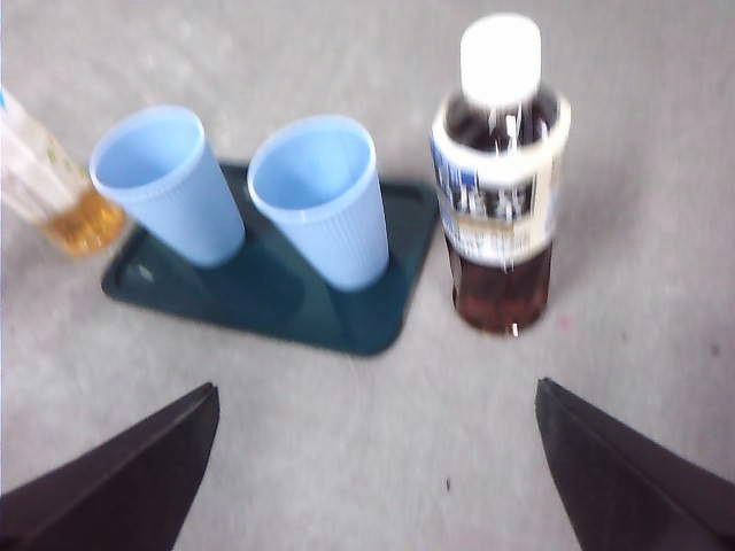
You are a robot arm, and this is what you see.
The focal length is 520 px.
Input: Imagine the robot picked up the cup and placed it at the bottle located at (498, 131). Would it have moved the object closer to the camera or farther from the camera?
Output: closer
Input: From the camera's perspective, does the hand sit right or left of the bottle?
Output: left
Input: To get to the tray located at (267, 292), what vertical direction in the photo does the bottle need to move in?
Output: down
